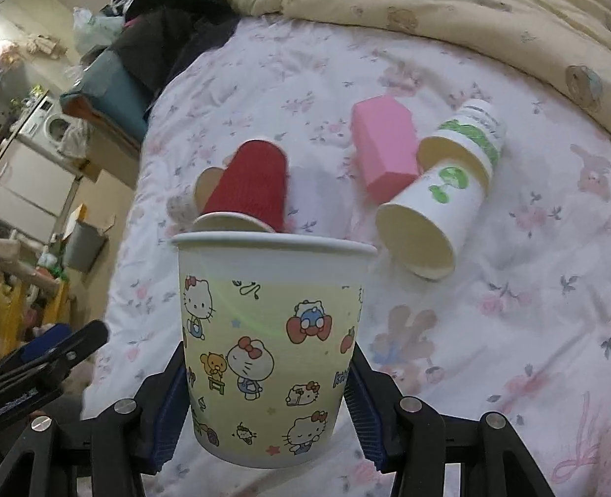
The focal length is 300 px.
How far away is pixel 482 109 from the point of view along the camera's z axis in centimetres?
21.8

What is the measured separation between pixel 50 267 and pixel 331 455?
7.120ft

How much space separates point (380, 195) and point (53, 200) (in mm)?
2708

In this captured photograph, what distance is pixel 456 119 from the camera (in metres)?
0.221

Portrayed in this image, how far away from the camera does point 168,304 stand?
1.062 ft

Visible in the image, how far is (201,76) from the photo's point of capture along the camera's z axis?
1.866 feet

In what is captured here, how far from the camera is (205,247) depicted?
75 millimetres

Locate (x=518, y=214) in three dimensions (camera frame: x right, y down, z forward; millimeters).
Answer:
(187, -33, 217)

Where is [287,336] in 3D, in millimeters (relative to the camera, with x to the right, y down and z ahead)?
(-4, 22, 74)

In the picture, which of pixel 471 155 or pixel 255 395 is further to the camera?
pixel 471 155

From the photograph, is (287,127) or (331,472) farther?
(287,127)

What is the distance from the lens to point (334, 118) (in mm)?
366

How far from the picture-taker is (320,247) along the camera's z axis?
0.075 metres

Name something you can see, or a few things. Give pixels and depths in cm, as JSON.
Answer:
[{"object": "yellow cartoon-print paper cup", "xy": [270, 345], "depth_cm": 7.4}]

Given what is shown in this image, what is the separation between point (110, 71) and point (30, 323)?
1812 mm

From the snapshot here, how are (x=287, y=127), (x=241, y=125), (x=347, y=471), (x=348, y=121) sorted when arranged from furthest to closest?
(x=241, y=125) → (x=287, y=127) → (x=348, y=121) → (x=347, y=471)

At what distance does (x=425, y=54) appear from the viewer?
335 mm

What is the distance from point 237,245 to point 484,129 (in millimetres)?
238
